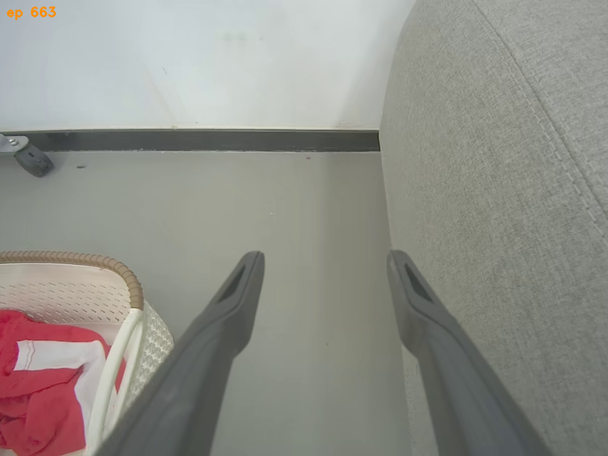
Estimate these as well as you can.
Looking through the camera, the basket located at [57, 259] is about 33.6 centimeters away.
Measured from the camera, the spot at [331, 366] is 38.4 centimeters away.
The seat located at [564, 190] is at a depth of 12.0 centimeters.
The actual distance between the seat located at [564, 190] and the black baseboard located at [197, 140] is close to 62.9 centimeters.
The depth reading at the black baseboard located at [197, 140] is 63.9 centimeters.
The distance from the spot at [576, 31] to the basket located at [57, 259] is 46.8 centimeters.
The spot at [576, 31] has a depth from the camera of 15.9 centimeters.
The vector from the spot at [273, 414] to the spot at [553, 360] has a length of 33.7 centimeters.
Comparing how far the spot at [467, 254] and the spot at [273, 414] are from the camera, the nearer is the spot at [467, 254].
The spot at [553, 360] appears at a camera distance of 10.3 centimeters.
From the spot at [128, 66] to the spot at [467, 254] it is 59.9 centimeters.
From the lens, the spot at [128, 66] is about 53.9 centimeters away.
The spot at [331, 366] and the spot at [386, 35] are 46.8 centimeters apart.
